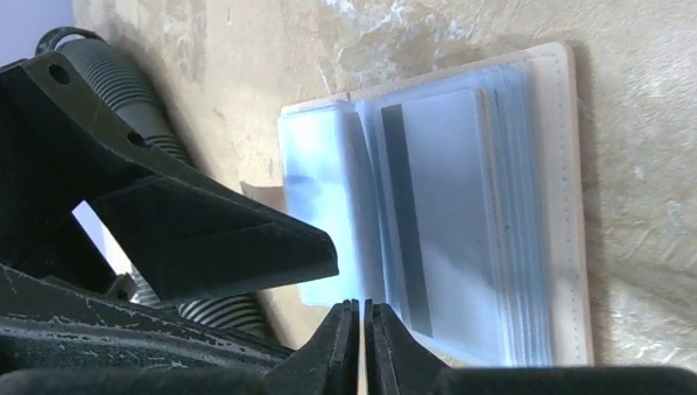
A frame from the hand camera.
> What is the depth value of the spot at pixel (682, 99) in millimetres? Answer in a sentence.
In this image, the depth of the spot at pixel (682, 99) is roughly 119 mm.
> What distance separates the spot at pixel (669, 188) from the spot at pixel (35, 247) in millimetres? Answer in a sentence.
In the real scene, the spot at pixel (669, 188) and the spot at pixel (35, 247) are separated by 185 mm, point to point.
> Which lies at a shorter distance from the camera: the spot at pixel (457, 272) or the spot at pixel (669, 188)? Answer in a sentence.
When the spot at pixel (457, 272) and the spot at pixel (669, 188) are compared by distance to the camera, the closer is the spot at pixel (669, 188).
